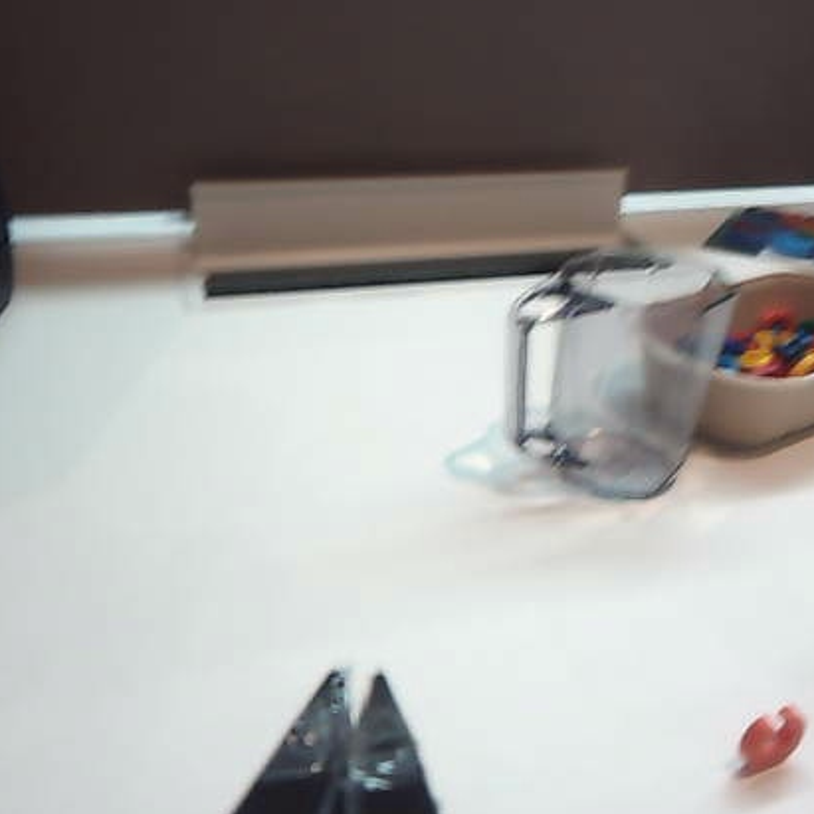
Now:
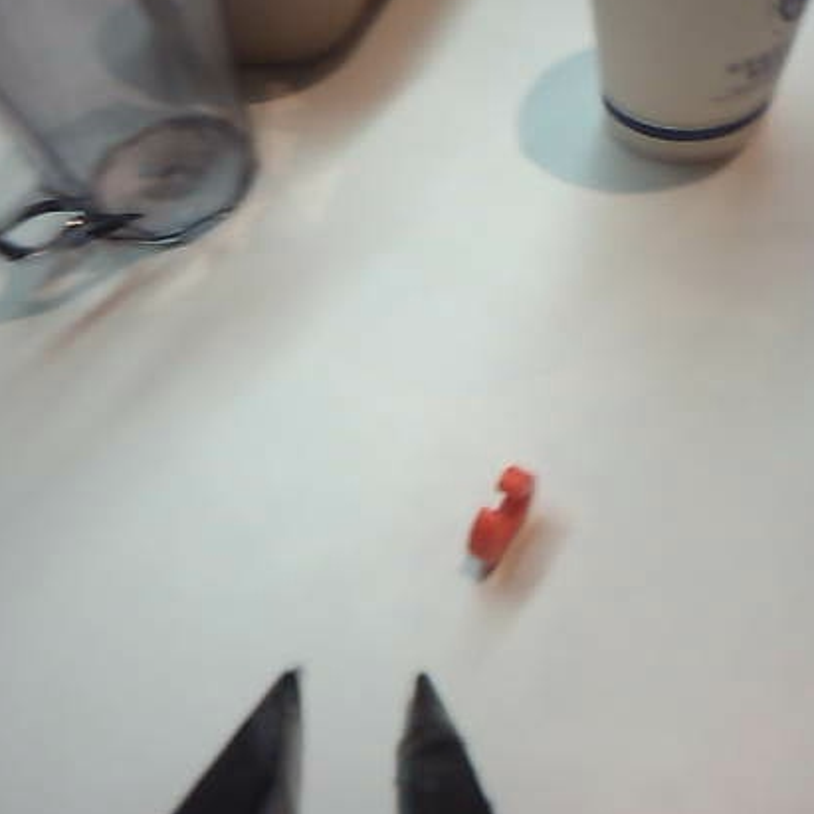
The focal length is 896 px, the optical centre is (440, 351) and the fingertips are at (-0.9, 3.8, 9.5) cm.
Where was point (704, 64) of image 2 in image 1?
out of view
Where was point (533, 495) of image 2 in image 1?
[800, 738]
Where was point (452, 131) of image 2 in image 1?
out of view
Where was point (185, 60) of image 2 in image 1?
[653, 409]
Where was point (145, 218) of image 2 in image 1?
[594, 474]
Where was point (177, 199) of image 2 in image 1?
[613, 475]
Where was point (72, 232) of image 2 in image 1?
[554, 458]
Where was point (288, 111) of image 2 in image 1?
[704, 465]
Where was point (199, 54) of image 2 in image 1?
[668, 410]
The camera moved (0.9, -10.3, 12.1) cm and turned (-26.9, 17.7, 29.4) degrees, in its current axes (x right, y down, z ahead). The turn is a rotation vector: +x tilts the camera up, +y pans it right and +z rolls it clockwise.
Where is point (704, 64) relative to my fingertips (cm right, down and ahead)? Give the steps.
Match in image 1: out of view, so can't triangulate
Depth by eye ≈ 24.5 cm
Right of the camera = (x − centre x) × depth ÷ focal length = (704 − 440) × 24.5 ÷ 896 = 7.2 cm
Down from the camera = (y − centre y) × depth ÷ focal length = (64 − 351) × 24.5 ÷ 896 = -7.8 cm
From the fingertips = (right, down, depth) − fingertips = (7.2, -7.8, 24.5) − (-0.9, 3.8, 9.5) = (8.1, -11.6, 15.0) cm
Is that point where the fingertips would close? no
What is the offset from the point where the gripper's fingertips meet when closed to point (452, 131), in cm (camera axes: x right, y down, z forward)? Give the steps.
Match in image 1: out of view, so can't triangulate
Depth by eye ≈ 30.6 cm
Right of the camera = (x − centre x) × depth ÷ focal length = (452 − 440) × 30.6 ÷ 896 = 0.4 cm
Down from the camera = (y − centre y) × depth ÷ focal length = (131 − 351) × 30.6 ÷ 896 = -7.5 cm
From the fingertips = (right, down, depth) − fingertips = (0.4, -7.5, 30.6) − (-0.9, 3.8, 9.5) = (1.3, -11.3, 21.1) cm
Is that point where the fingertips would close? no
